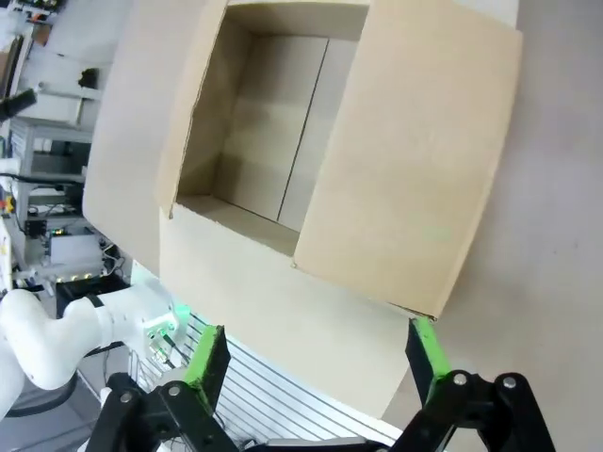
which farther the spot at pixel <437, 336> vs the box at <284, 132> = The box at <284, 132>
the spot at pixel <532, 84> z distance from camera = 27.4cm
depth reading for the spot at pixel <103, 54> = 213.0cm
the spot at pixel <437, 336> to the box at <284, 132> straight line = 30.5cm
